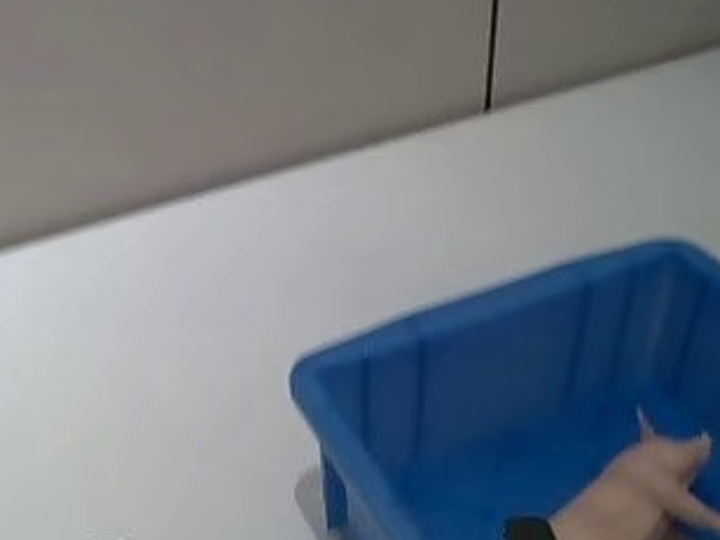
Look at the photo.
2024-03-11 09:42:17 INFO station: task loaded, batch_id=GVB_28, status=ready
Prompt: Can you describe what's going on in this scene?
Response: A blue plastic bin sits on a white surface, with a plain greyish panel behind it. A hand reaches into the bin from the lower right, with something dark around the wrist.

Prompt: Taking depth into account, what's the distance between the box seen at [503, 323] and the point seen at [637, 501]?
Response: 7.7 cm.

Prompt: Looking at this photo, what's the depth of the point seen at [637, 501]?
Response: 33.1 cm.

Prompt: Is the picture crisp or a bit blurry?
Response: A bit blurry

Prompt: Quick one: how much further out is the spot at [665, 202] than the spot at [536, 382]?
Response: 15.9 cm.

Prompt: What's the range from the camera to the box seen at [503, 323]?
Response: 35.3 cm.

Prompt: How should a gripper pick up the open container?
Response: Grip it firmly by the rim and keep it level, after waiting for the person's hand to move clear.

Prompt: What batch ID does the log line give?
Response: GVB_28

